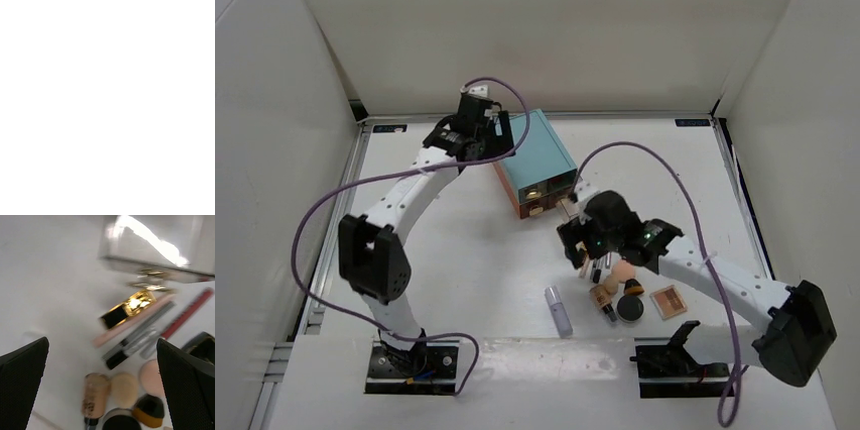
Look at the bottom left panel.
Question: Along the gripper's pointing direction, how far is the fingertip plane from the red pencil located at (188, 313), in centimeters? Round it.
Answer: Approximately 9 cm.

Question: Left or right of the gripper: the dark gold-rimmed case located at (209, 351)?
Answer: Right.

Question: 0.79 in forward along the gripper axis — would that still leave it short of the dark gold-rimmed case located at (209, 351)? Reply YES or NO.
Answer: YES.

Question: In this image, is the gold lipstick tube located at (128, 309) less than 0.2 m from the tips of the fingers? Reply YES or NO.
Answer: YES.

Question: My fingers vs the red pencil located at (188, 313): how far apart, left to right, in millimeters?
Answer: 115 mm right.

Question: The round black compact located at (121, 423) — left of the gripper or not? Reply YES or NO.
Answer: NO.

